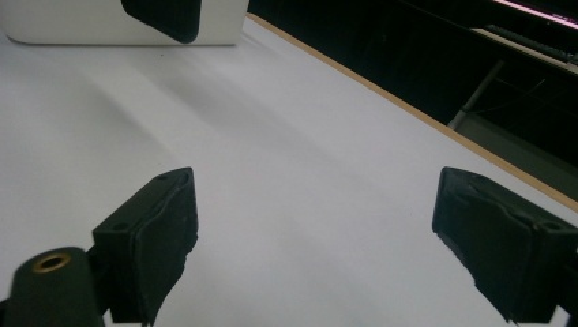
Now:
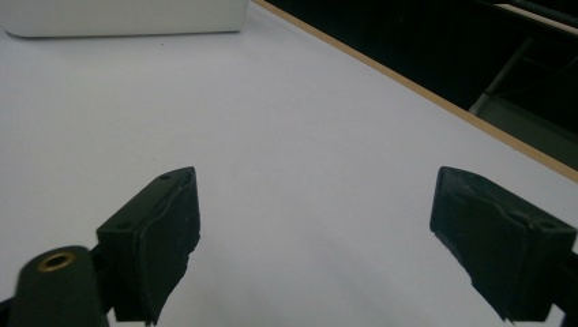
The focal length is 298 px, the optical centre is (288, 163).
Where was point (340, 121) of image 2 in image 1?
[332, 133]
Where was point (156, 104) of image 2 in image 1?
[158, 112]
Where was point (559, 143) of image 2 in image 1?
[529, 159]
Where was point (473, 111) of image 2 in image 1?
[452, 126]
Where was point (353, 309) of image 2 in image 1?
[350, 305]
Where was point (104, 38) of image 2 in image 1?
[105, 47]
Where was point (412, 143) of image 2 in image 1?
[398, 155]
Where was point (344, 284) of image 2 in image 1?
[341, 282]
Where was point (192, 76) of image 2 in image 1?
[192, 87]
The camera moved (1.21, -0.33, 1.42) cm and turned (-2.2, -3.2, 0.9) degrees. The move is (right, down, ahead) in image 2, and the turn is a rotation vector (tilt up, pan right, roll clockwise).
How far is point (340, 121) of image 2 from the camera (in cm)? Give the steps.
Match in image 1: (332, 133)
Lens distortion: small
With the camera's turn undone = (332, 133) rotated by (2.2, 3.2, -0.9) degrees = (349, 120)
Parallax in x = 349 - 340 = 9 px, too small to triangulate
Estimated depth ≈ 30.5 cm
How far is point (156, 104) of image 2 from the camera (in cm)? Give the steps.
Match in image 1: (158, 112)
Lens distortion: small
With the camera's turn undone = (158, 112) rotated by (2.2, 3.2, -0.9) degrees = (176, 103)
Parallax in x = 176 - 156 = 20 px
Pixels from centre = 176 - 288 = -112 px
Depth = (focal length * move right - pixels from centre * move ahead) / parallax = (298 * 1.21 - (-112) * 1.42) / 20 = (360.58 - (-159.04)) / 20 = 519.62 / 20 = 26.0 cm
